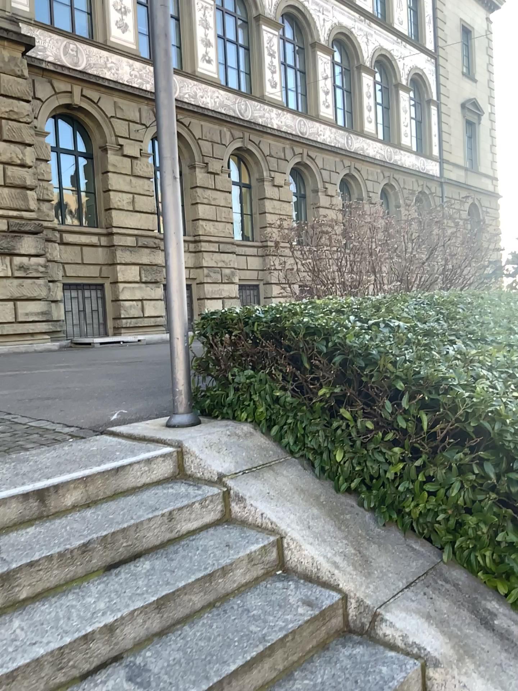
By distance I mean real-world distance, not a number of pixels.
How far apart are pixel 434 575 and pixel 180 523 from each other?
1.12 m

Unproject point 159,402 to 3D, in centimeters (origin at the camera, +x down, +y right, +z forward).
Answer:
(48, -74, 428)

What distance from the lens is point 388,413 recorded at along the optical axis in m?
2.83

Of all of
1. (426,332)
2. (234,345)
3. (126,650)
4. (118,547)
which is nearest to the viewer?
(126,650)

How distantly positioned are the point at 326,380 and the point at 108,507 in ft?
4.21

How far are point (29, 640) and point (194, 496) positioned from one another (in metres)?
0.97

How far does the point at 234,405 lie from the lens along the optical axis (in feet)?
11.5

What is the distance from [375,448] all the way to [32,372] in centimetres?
328

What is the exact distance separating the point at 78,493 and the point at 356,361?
4.85 ft

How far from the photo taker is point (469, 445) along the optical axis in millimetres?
2547

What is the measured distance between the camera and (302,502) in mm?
2740

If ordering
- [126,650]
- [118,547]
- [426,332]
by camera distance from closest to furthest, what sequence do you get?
[126,650]
[118,547]
[426,332]

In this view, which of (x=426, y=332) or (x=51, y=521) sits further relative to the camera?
(x=426, y=332)

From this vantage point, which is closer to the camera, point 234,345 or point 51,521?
point 51,521

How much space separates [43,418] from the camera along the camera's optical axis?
149 inches

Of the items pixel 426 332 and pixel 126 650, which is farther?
pixel 426 332

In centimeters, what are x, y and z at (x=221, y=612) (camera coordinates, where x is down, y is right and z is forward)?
(102, -14, 213)

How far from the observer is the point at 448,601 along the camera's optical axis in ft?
7.69

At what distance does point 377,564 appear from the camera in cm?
245

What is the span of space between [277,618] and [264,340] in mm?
1706

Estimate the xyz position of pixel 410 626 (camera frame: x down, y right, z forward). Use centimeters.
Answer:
(109, 58, 218)

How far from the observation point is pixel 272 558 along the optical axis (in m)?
2.45

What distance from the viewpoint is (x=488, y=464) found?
2486 mm
